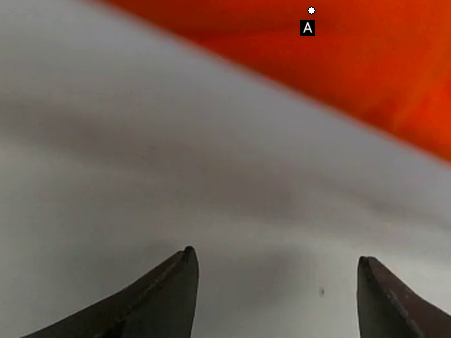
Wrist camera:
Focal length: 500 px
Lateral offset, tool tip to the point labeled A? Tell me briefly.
1.0 cm to the right, more or less.
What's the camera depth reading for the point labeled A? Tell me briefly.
It's roughly 14.3 cm from the lens.
